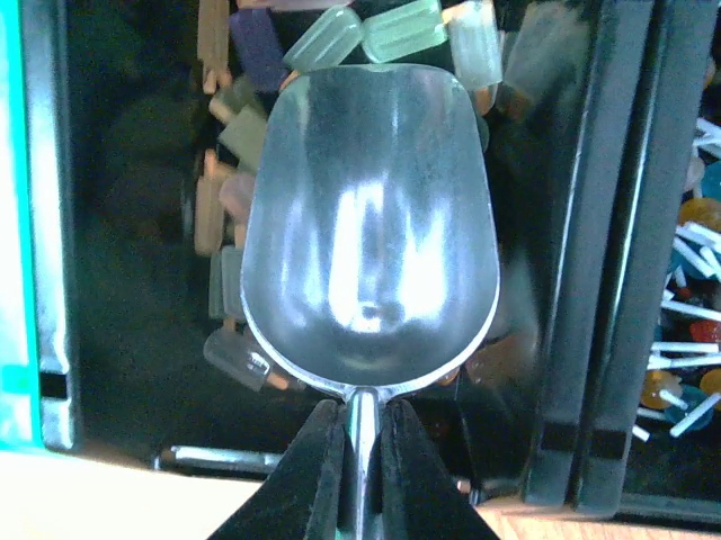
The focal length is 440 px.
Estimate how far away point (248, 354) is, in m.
0.167
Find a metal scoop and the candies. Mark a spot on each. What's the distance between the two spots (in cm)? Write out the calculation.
Metal scoop: pixel (371, 224), depth ≈ 11.1 cm
Candies: pixel (371, 30), depth ≈ 13.9 cm
Gap across the image ≈ 6.4 cm
Depth gap = 13.9 − 11.1 = 2.8 cm
Straight-line distance = √(gap across the image² + depth gap²) = √(6.4² + 2.8²) = 7.0 cm
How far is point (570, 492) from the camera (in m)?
0.093
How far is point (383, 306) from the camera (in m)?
0.106
